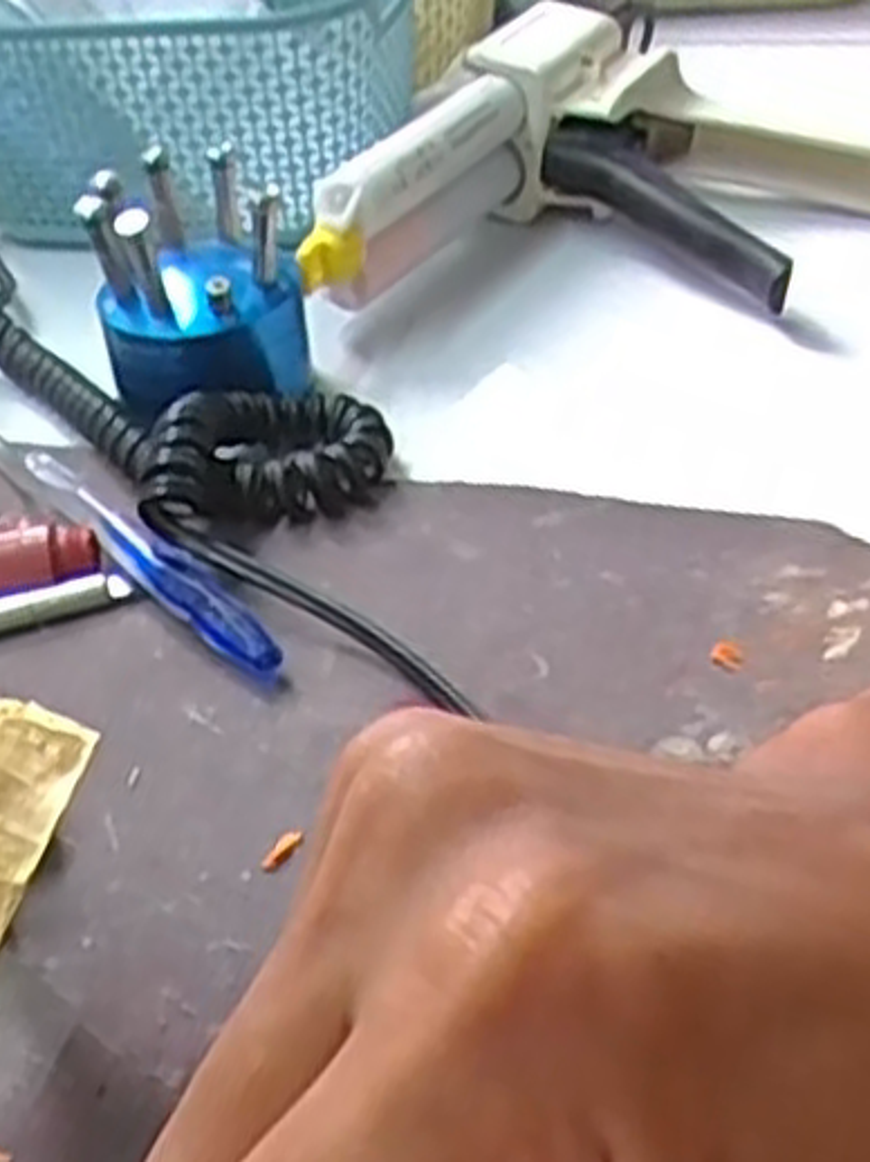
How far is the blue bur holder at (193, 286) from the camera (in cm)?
42.2
